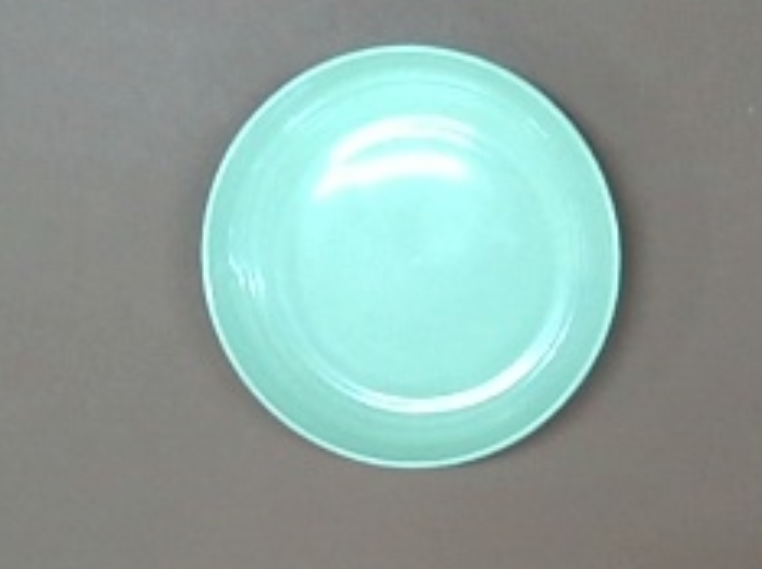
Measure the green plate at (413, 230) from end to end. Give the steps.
Actual size ≈ 19.9 cm
Edges: (412, 47), (412, 465)
Apparent size = 465 - 47 = 418 px
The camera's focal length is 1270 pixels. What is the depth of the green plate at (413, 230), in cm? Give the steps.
Distance from the camera = focal length × actual size / apparent size = 1270 × 19.9 / 418 = 60.5 cm
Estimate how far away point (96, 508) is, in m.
0.650
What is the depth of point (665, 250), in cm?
61.8
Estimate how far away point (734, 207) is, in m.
0.613
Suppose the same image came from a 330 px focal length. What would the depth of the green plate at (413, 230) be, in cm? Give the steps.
Distance from the camera = focal length × actual size / apparent size = 330 × 19.9 / 418 = 15.7 cm
